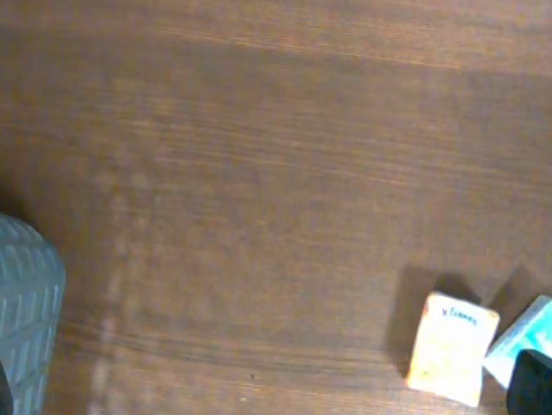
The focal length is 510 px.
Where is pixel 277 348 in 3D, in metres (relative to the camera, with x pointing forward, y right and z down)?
(0.422, 0.001, 0.116)

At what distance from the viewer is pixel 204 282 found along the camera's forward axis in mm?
426

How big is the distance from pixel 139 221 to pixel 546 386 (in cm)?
38.0

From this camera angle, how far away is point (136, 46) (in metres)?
0.439

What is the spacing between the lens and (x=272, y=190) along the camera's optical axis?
16.94 inches

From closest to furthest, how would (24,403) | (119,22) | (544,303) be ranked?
(24,403) < (544,303) < (119,22)

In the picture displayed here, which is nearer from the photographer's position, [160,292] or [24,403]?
[24,403]

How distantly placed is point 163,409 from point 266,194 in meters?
0.198

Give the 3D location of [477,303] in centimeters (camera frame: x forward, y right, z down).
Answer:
(42.3, 16.6, 7.9)

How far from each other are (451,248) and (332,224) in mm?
101

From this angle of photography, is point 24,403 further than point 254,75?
No

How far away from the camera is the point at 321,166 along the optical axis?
43.1 cm

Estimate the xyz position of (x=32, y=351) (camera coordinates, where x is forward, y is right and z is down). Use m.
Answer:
(0.369, -0.180, 0.106)

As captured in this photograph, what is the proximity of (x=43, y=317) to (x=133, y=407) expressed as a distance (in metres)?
0.109

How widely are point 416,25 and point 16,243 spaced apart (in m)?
0.362

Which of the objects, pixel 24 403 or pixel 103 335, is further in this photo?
pixel 103 335

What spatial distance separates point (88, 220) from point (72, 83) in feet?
0.395

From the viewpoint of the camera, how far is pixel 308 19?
0.440m

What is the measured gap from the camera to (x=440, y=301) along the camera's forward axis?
1.295 feet

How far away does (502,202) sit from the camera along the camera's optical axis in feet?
1.405

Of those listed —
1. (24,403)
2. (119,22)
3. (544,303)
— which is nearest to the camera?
(24,403)

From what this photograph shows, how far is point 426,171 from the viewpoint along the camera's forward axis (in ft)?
1.412

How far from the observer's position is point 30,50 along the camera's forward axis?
440mm
